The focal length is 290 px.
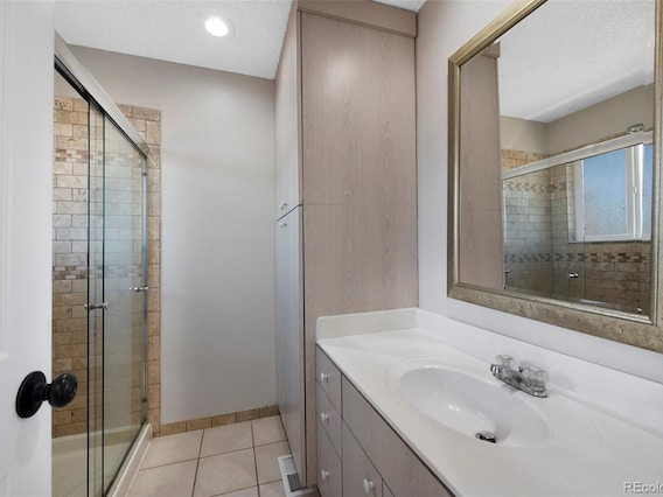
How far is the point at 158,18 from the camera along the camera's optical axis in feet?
4.96

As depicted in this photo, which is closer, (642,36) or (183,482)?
(642,36)

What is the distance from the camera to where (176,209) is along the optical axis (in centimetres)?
188

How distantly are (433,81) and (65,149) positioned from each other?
169 cm

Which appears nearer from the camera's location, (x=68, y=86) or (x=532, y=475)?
(x=532, y=475)

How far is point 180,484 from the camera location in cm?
148

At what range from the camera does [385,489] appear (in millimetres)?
757

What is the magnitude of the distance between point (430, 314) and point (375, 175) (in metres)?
0.72

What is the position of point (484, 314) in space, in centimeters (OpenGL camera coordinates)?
(59, -25, -112)

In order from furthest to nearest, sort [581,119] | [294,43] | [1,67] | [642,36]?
[294,43] → [581,119] → [642,36] → [1,67]

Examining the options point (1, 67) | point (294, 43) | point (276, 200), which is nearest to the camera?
point (1, 67)

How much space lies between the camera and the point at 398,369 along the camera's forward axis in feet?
3.32

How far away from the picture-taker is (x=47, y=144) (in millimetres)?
548

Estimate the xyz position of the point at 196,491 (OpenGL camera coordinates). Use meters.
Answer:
(-0.68, -1.23, -1.44)

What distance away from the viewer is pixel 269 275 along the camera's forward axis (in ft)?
6.79

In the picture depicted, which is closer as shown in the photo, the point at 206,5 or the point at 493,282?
the point at 493,282

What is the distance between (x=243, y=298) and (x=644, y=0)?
6.94ft

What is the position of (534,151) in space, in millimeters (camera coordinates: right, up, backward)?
(668, 323, -964)

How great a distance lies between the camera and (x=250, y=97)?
2.04 metres

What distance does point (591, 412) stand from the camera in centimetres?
76

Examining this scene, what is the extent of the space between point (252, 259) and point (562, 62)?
1825 millimetres

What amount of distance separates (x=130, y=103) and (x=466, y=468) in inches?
95.3

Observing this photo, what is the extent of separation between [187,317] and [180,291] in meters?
0.18
